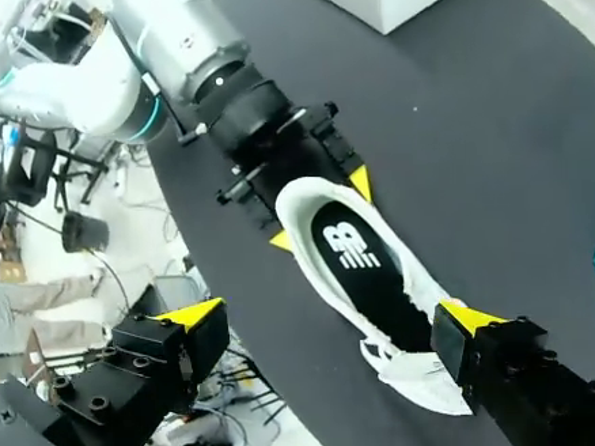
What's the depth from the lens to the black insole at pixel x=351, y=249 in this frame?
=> 27.3 cm, roughly.
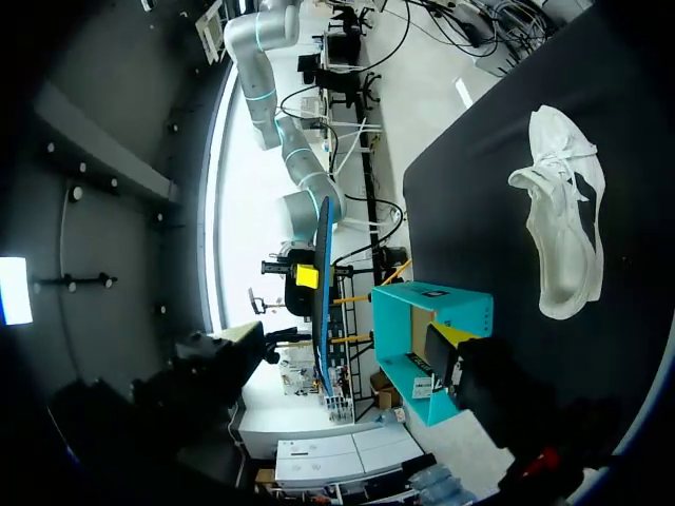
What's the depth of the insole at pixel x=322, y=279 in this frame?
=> 21.6 cm, roughly.
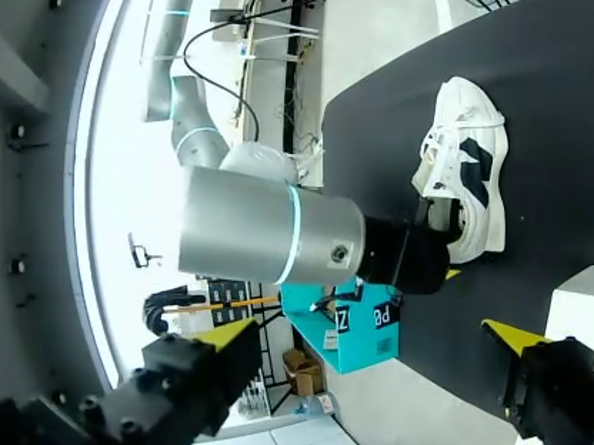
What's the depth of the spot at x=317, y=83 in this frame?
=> 286.3 cm, roughly.
